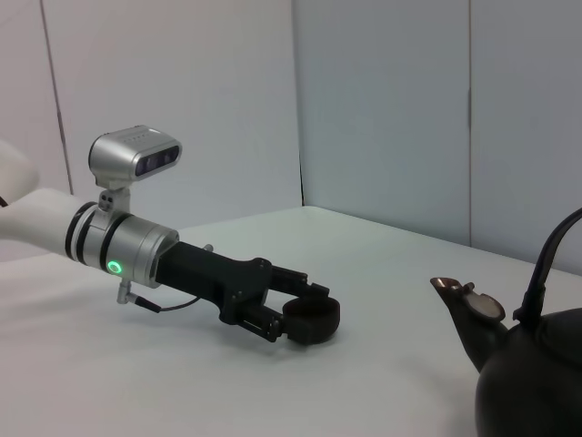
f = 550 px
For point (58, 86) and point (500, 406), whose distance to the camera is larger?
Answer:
point (58, 86)
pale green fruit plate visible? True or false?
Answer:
False.
